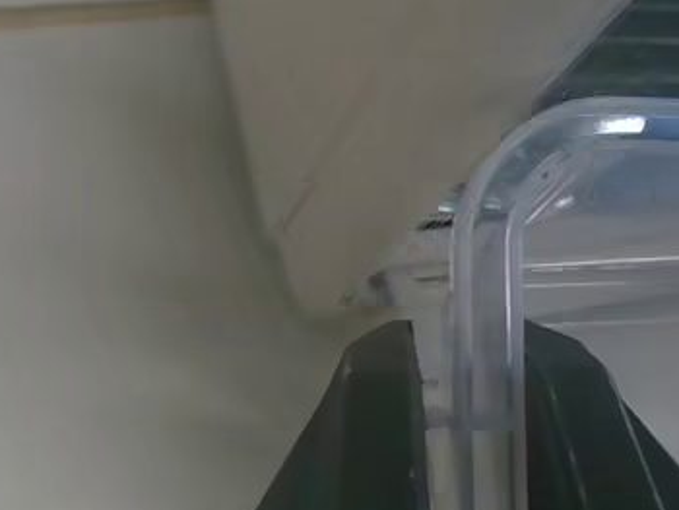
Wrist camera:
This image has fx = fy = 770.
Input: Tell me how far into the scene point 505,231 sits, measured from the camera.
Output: 8.7 cm
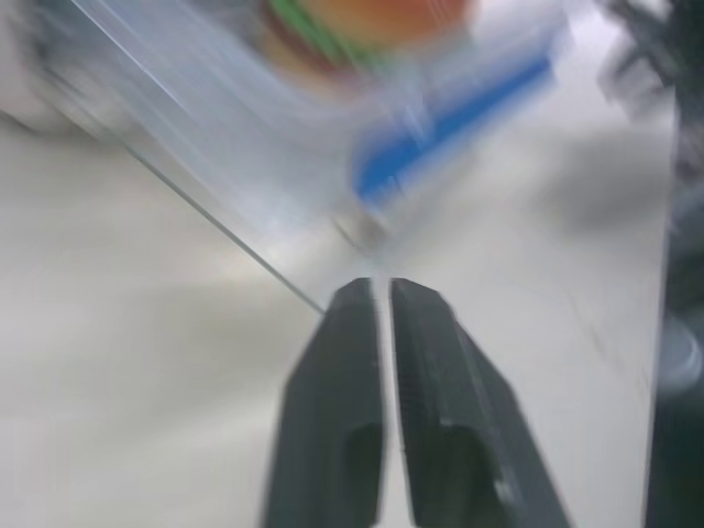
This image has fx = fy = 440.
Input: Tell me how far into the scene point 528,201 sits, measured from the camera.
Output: 23.7 cm
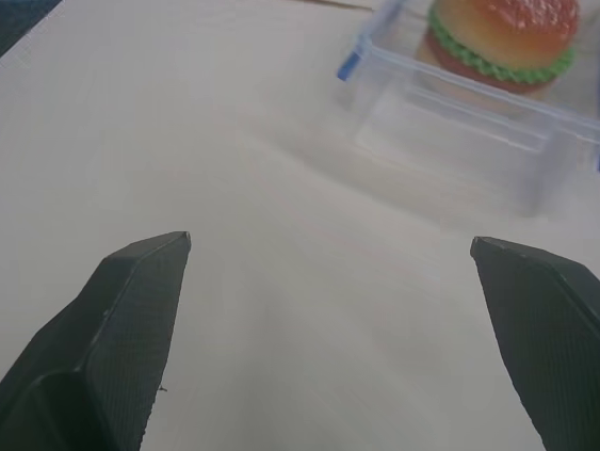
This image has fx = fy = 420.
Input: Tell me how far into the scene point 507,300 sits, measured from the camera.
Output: 8.5 cm
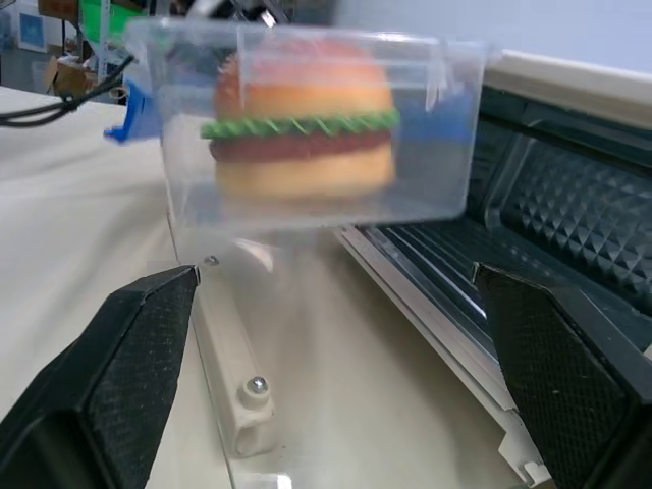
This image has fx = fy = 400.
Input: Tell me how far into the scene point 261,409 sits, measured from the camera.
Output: 18.7 cm
